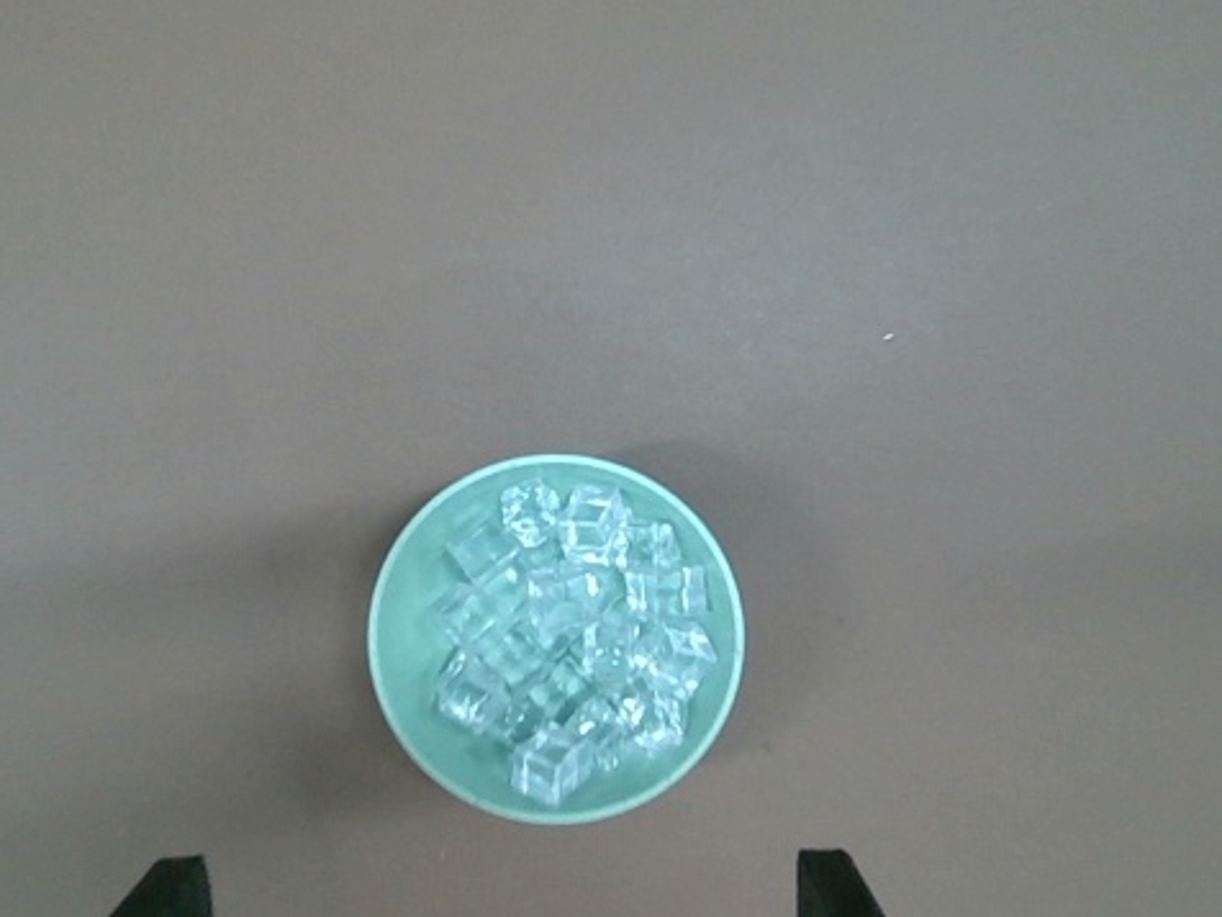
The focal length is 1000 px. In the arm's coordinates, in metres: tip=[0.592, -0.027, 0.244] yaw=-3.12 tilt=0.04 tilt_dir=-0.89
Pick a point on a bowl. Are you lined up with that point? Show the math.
Bowl: pixel (406, 646)
Going straight down, the gripper lands at: (550, 624)
Offset right in the picture ~ -0.051 m
Offset up in the picture ~ -0.005 m
Picture right, in the arm's axes = (cos(yaw), sin(yaw)) = (cos(-3.12), sin(-3.12)) = (-1.000, -0.022)
Picture up, in the arm's axes = (-sin(yaw), cos(yaw)) = (0.022, -1.000)
Move = offset right * picture right + offset up * picture up = -0.051 * (-1.000, -0.022) + (-0.005) * (0.022, -1.000) = (0.051, 0.006) m
New position = tip + move = (0.592, -0.027) + (0.051, 0.006) = (0.643, -0.021) m
Distance to move = sqrt(0.051**2 + 0.006**2) = 0.051 m
Lined up (within 0.02 m)? 0.051 >= 0.02, so no
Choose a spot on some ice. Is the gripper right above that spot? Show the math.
Ice: pixel (527, 504)
Going straight down, the gripper lands at: (550, 624)
Offset right in the picture ~ -0.007 m
Offset up in the picture ~ 0.045 m
Picture right, in the arm's axes = (cos(yaw), sin(yaw)) = (cos(-3.12), sin(-3.12)) = (-1.000, -0.022)
Picture up, in the arm's axes = (-sin(yaw), cos(yaw)) = (0.022, -1.000)
Move = offset right * picture right + offset up * picture up = -0.007 * (-1.000, -0.022) + 0.045 * (0.022, -1.000) = (0.008, -0.045) m
New position = tip + move = (0.592, -0.027) + (0.008, -0.045) = (0.600, -0.072) m
Distance to move = sqrt(0.008**2 + (-0.045)**2) = 0.046 m
Lined up (within 0.02 m)? 0.046 >= 0.02, so no
